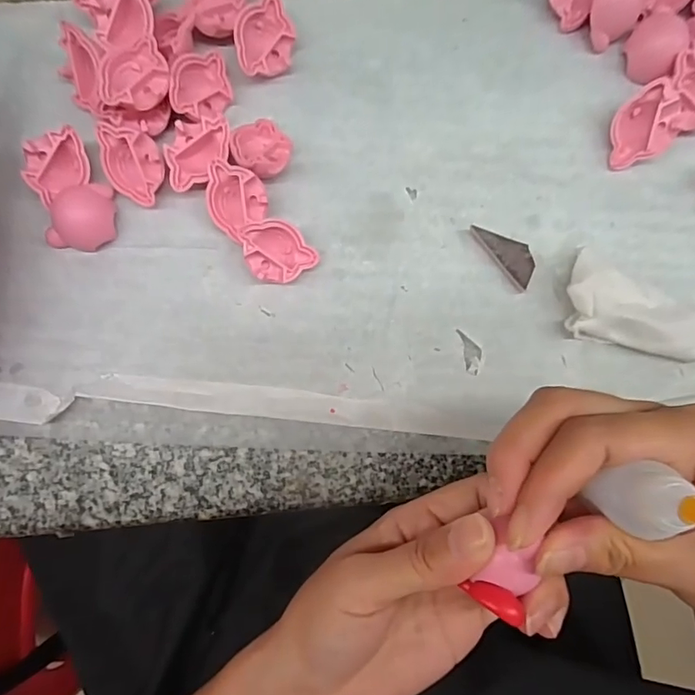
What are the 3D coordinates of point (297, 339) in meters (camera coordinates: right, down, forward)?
(-0.025, -0.003, 0.239)

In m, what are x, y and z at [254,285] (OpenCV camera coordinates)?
(-0.045, -0.029, 0.241)

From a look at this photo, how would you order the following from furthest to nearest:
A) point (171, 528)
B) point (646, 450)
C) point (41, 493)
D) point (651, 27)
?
1. point (171, 528)
2. point (651, 27)
3. point (41, 493)
4. point (646, 450)

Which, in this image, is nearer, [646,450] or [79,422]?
[646,450]

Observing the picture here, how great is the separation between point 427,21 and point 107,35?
15.1 centimetres

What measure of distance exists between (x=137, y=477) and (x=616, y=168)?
0.278m

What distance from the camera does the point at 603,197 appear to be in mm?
256

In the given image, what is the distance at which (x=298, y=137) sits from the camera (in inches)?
9.93

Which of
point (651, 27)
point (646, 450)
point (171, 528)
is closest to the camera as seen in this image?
point (646, 450)

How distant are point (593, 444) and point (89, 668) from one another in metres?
0.403

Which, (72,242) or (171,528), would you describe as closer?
(72,242)

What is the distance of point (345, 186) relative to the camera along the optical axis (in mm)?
249

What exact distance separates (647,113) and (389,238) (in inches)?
5.31

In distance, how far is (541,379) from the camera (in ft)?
0.789

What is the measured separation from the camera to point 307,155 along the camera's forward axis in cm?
25.2

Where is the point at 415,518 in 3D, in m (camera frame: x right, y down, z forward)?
(0.027, 0.068, 0.191)

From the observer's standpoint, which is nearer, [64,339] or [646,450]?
[646,450]

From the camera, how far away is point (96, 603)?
13.59 inches

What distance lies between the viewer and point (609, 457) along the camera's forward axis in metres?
0.149

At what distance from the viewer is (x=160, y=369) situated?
23.2cm

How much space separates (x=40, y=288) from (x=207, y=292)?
0.080m

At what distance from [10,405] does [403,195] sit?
0.704 feet

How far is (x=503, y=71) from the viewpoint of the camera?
25.9 centimetres
